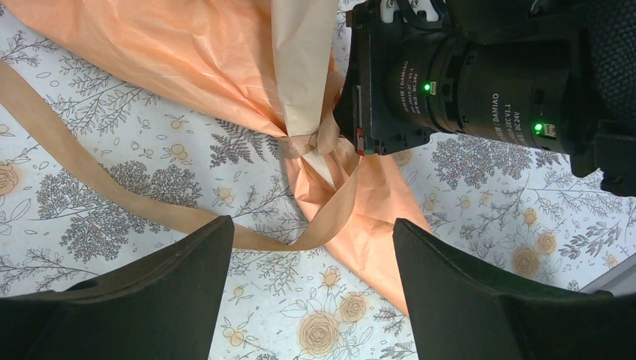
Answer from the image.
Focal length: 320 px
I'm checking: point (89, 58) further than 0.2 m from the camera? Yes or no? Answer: yes
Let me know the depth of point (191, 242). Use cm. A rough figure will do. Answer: The camera is 11 cm from point (191, 242).
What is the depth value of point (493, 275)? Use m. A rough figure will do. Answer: The camera is 0.08 m from point (493, 275).
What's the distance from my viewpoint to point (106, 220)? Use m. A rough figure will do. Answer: I'd estimate 0.28 m.
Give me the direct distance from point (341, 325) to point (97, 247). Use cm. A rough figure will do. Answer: I get 23 cm.
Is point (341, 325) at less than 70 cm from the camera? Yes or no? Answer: yes
